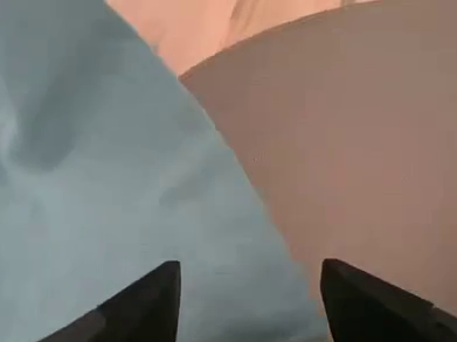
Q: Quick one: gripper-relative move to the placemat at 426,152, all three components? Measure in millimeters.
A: 80 millimeters to the right, then 25 millimeters up, then 66 millimeters forward
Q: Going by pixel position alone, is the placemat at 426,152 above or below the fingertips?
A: above
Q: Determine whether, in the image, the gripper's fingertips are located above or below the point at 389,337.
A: above
